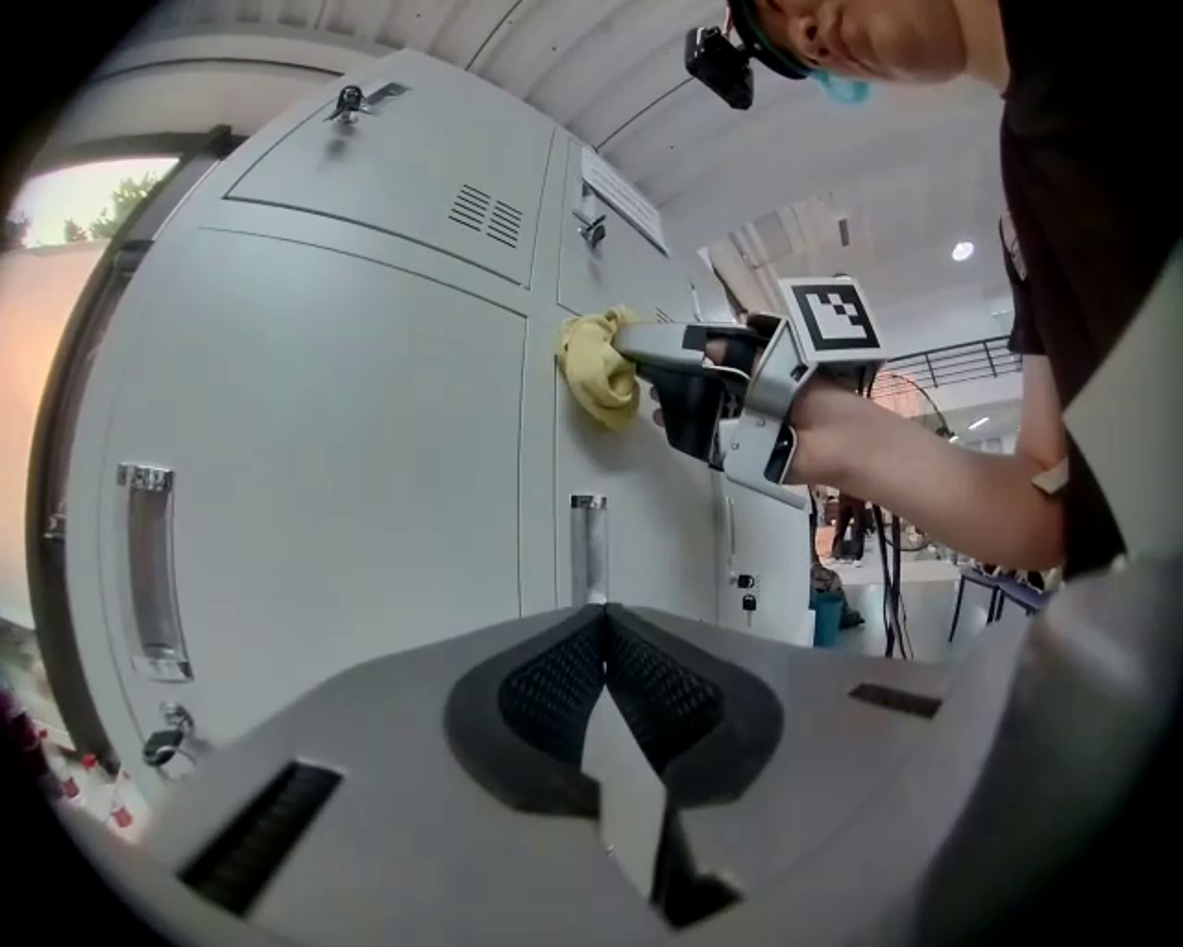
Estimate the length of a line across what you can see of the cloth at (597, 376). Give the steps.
Physical size ≈ 8.7 cm
Opposite edges: (592, 315), (601, 424)
Apparent size = √((601 - 592)² + (424 - 315)²) = 109 px
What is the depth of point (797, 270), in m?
3.171
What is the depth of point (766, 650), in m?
0.067
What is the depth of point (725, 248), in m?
3.136
